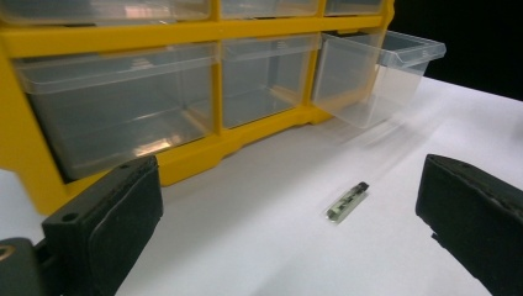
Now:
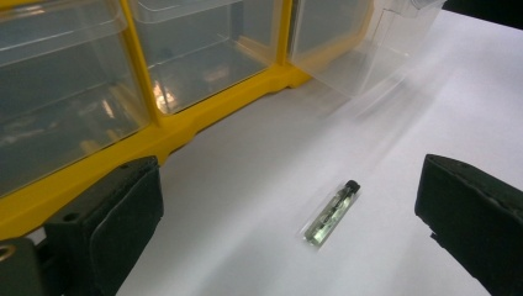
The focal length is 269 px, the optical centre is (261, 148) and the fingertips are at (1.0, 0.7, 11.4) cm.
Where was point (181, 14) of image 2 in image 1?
[251, 57]
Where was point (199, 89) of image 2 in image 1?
[245, 116]
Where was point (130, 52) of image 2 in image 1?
[212, 80]
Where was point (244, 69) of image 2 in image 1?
[277, 106]
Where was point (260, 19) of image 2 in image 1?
[291, 72]
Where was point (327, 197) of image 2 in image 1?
[344, 192]
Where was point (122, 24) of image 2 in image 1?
[214, 60]
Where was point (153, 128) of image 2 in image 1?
[214, 136]
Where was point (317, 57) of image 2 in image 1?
[334, 99]
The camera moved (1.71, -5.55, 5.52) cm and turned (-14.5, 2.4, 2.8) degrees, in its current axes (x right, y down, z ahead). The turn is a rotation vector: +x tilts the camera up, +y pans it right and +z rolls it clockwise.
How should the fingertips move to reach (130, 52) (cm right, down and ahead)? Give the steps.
In image 1: (212, 80)
Lens distortion: small
Corrected for the turn = (212, 80) rotated by (14.5, -2.4, -2.8) degrees = (189, 3)
Shift in x = 189 - 130 = 59 px
Pixels from centre = 189 - 261 = -72 px
Depth = (focal length × move right - pixels from centre × move ahead) / shift = (269 × 1.71 - (-72) × 5.52) / 59 = (459.99 - (-397.44)) / 59 = 857.43 / 59 = 14.5 cm
Right of the camera = (x - centre x) × depth / focal length = (130 - 261) × 14.5 / 269 = -7.1 cm
Down from the camera = (y - centre y) × depth / focal length = (52 - 148) × 14.5 / 269 = -5.2 cm
Offset = (right, down, depth) - fingertips = (-7.1, -5.2, 14.5) - (1.0, 0.7, 11.4) = (-8.1, -5.9, 3.1) cm
Is that point where the fingertips would close? no
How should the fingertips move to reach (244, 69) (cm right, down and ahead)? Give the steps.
In image 1: (277, 106)
Lens distortion: small
Corrected for the turn = (277, 106) rotated by (14.5, -2.4, -2.8) degrees = (262, 31)
Shift in y = 31 - 69 = -38 px
Pixels from centre = 31 - 148 = -117 px
Depth = (focal length × move down - pixels from centre × move ahead) / shift = (269 × (-5.55) - (-117) × 5.52) / (-38) = (-1492.95 - (-645.84)) / (-38) = -847.11 / (-38) = 22.3 cm
Right of the camera = (x - centre x) × depth / focal length = (244 - 261) × 22.3 / 269 = -1.4 cm
Down from the camera = (y - centre y) × depth / focal length = (69 - 148) × 22.3 / 269 = -6.5 cm
Offset = (right, down, depth) - fingertips = (-1.4, -6.5, 22.3) - (1.0, 0.7, 11.4) = (-2.4, -7.2, 10.9) cm
Is that point where the fingertips would close? no
